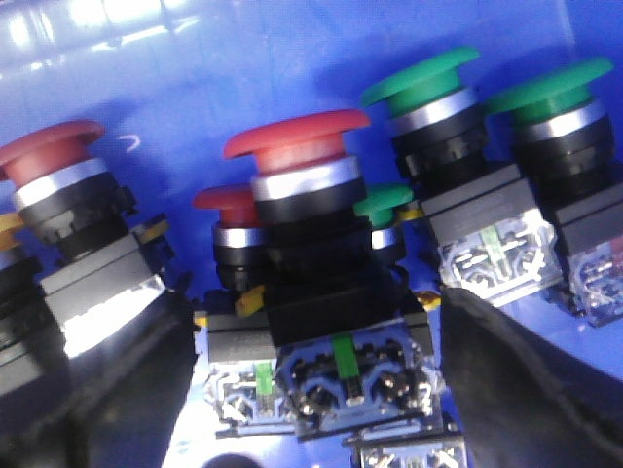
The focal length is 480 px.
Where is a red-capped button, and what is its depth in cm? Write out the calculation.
Location: (286, 145)
Opposite edges: (292, 119), (302, 166)
Size in pixels = √((302 − 292)² + (166 − 119)²) = 48 px
Actual size ≈ 1.2 cm
Depth = focal length × actual size / size in pixels = 480 × 1.2 / 48 = 12.0 cm
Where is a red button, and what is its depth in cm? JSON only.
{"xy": [232, 200], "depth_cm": 13.7}
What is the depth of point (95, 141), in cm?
16.6
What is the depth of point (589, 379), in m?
0.072
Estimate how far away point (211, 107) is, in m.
0.168
